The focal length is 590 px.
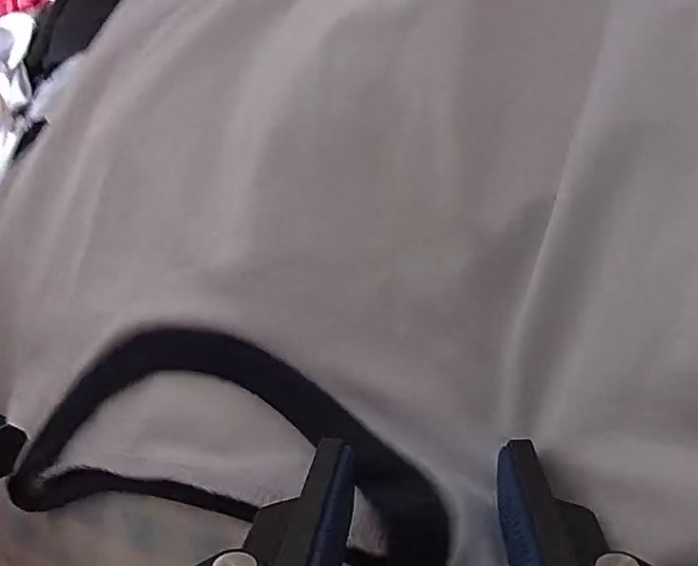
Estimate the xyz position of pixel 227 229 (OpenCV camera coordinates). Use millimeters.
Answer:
(-38, -17, 180)

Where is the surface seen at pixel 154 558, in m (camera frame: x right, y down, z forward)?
(-0.062, 0.084, 0.160)

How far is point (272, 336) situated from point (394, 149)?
6.0cm

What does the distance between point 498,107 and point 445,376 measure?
7.0cm

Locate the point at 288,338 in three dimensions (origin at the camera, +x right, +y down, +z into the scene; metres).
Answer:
(-0.016, 0.015, 0.155)

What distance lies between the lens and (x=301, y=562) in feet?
0.258

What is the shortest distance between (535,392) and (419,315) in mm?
35

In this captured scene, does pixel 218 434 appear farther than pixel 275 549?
Yes

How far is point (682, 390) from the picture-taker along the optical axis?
0.307ft

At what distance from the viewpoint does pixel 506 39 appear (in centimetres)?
14.8

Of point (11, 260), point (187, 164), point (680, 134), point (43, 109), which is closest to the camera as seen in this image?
point (680, 134)

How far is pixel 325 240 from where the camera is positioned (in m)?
0.158

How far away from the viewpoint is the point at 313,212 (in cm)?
16.2

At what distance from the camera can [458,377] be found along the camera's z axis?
0.424 feet

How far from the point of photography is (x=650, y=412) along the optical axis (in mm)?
97

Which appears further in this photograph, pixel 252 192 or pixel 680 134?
pixel 252 192

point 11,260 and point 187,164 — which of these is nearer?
point 187,164

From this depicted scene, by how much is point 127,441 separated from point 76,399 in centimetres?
3.7

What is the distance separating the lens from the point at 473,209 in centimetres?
13.7

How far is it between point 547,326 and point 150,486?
0.127m

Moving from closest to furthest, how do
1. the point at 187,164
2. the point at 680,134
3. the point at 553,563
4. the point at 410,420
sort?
1. the point at 553,563
2. the point at 680,134
3. the point at 410,420
4. the point at 187,164

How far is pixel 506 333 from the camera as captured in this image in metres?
0.125

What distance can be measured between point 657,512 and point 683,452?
0.012 m
